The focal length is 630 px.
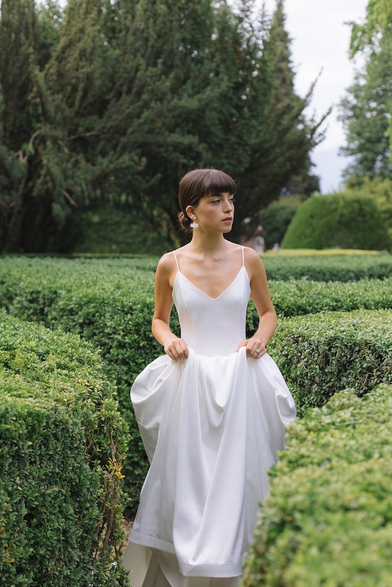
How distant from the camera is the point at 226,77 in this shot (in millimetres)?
15170

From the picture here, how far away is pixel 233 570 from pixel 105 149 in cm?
1206

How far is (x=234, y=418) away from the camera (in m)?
3.17

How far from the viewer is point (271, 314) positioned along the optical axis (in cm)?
369

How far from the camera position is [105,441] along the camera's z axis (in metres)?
3.19

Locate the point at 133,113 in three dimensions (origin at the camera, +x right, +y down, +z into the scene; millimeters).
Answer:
(-1343, -3844, 13637)

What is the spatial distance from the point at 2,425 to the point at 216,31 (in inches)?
628

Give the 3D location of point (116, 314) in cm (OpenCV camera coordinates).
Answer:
(-68, 18, 535)

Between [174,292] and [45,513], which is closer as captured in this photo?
[45,513]

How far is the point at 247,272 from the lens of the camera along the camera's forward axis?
143 inches

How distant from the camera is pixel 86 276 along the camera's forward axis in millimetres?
7177

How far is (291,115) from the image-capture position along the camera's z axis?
1829 centimetres

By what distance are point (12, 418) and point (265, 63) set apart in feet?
52.5

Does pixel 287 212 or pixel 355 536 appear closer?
pixel 355 536

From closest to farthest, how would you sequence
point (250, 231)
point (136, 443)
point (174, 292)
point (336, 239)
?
point (174, 292)
point (136, 443)
point (250, 231)
point (336, 239)

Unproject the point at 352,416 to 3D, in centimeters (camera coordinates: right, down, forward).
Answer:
(61, 48, 247)

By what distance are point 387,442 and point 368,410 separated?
396mm

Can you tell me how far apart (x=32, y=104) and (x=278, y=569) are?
14128 mm

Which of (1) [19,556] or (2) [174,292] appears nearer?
(1) [19,556]

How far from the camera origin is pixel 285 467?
200cm

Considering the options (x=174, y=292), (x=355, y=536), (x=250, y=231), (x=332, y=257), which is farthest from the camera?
(x=250, y=231)

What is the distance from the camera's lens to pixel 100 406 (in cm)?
323

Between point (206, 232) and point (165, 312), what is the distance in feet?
1.90
